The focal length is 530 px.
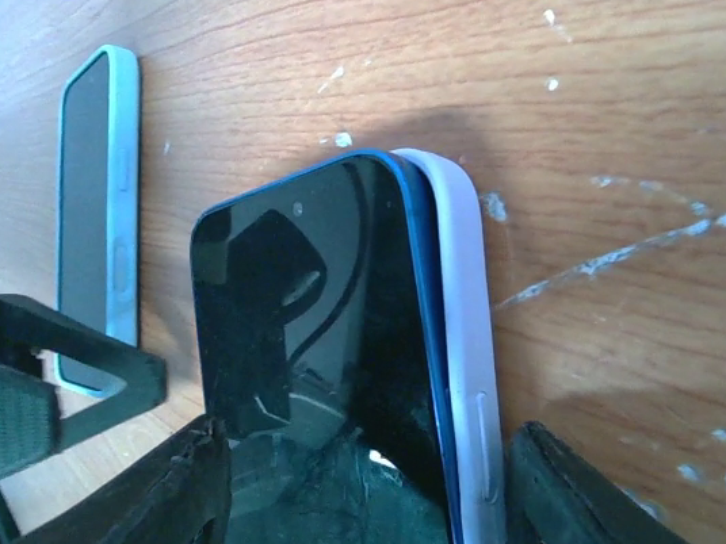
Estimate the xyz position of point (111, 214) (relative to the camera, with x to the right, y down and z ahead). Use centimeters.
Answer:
(-10.1, -2.3, 21.3)

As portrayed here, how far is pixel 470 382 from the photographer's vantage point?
9.0 centimetres

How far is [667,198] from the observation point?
0.081m

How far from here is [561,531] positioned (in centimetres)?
7.0

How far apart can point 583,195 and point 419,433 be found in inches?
1.96

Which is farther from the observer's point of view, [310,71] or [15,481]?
[15,481]

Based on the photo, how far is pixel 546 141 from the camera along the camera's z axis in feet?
0.313

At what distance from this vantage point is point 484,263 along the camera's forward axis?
0.318 feet

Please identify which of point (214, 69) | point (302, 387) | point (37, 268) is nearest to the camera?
point (302, 387)

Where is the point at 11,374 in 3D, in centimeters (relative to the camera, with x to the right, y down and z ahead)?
(-8.5, 2.5, 12.7)

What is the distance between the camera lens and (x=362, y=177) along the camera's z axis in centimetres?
9.9

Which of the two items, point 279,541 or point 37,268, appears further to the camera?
point 37,268

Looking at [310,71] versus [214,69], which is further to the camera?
[214,69]

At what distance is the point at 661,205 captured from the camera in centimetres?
8.2

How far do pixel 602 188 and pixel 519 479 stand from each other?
0.165ft

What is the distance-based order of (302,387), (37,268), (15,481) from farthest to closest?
(15,481), (37,268), (302,387)

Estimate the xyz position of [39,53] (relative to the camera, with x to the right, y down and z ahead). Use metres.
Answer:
(-0.216, -0.146, 0.347)

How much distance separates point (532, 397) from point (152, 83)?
197 millimetres

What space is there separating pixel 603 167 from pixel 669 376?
3.5 cm

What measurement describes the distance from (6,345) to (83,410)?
38mm

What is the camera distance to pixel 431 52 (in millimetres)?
114

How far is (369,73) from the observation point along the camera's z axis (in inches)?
5.03
